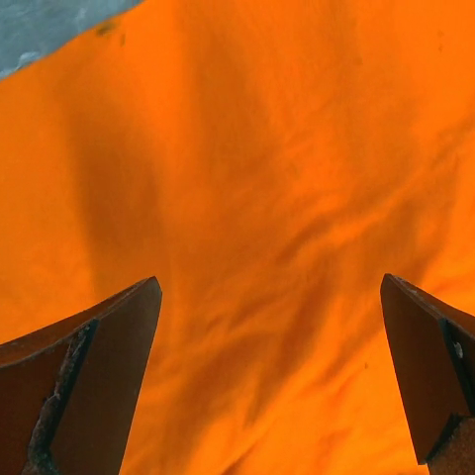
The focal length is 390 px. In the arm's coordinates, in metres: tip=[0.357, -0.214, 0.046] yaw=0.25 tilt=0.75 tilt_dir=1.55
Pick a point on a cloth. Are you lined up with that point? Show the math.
Cloth: at (266, 155)
Spot straight below the gripper: (255, 270)
Offset right in the image: about 0.005 m
Offset up in the image: about 0.050 m
Image right, in the arm's axes = (cos(yaw), sin(yaw)) = (cos(0.25), sin(0.25)) = (0.969, 0.247)
Image up, in the arm's axes = (-sin(yaw), cos(yaw)) = (-0.247, 0.969)
Move = offset right * image right + offset up * image up = 0.005 * (0.969, 0.247) + 0.050 * (-0.247, 0.969) = (-0.008, 0.050) m
Target = tip + move = (0.357, -0.214) + (-0.008, 0.050) = (0.349, -0.164) m
Distance to move = sqrt((-0.008)^2 + 0.050^2) = 0.051 m
Lined up (within 0.02 m)? 0.051 >= 0.02, so no
